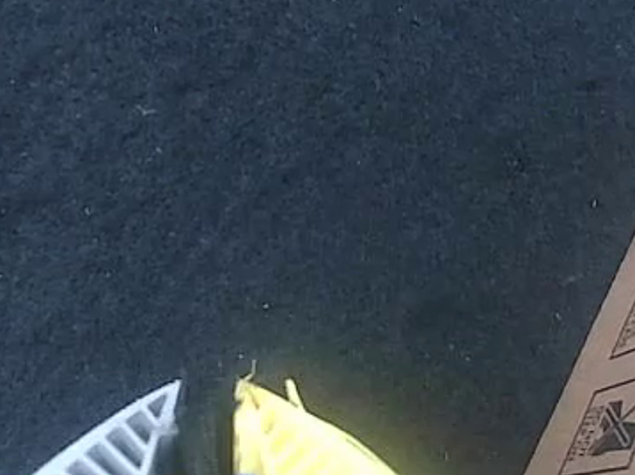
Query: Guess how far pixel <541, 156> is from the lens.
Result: Roughly 220 millimetres
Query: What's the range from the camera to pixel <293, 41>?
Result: Roughly 209 millimetres
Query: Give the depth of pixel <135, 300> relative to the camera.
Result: Roughly 171 millimetres
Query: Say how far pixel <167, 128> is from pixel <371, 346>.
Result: Roughly 69 millimetres
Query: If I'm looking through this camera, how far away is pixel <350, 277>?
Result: Roughly 189 millimetres
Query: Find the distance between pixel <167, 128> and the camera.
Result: Roughly 188 millimetres
